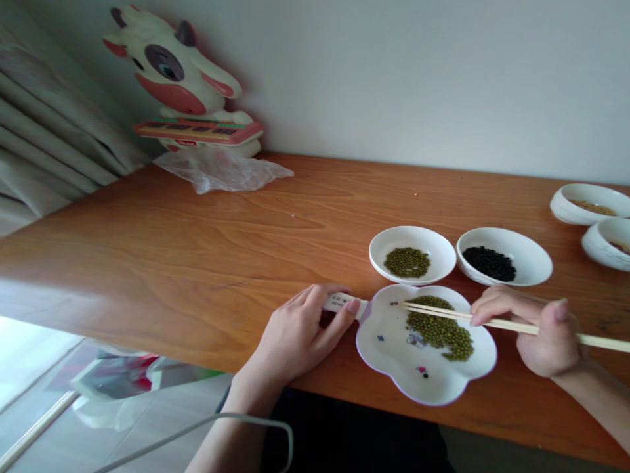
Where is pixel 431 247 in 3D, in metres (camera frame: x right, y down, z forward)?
(0.174, 0.023, 0.274)

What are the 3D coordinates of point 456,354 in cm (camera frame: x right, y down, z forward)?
(15.9, 18.0, 20.0)

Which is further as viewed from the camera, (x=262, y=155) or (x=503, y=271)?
(x=262, y=155)

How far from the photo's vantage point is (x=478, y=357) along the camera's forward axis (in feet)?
0.61

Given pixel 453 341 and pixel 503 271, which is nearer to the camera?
pixel 453 341

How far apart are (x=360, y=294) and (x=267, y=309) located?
12.8cm

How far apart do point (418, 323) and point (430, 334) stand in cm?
2.0

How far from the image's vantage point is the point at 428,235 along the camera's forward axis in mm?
271

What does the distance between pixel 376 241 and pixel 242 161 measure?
402mm

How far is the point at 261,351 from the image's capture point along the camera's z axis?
0.23 meters

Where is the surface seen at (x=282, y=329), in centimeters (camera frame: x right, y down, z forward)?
(-3.1, 12.8, 22.4)

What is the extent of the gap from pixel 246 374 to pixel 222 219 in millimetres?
339

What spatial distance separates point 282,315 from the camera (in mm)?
239

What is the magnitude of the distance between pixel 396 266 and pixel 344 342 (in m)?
0.15

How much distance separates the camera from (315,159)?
588 mm

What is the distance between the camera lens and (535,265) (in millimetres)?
212

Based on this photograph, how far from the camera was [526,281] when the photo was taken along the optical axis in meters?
0.21

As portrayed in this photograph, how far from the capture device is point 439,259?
26.3 centimetres

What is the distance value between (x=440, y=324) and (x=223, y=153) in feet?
2.00

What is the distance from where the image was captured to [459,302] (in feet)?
0.73

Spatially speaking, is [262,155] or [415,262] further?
[262,155]
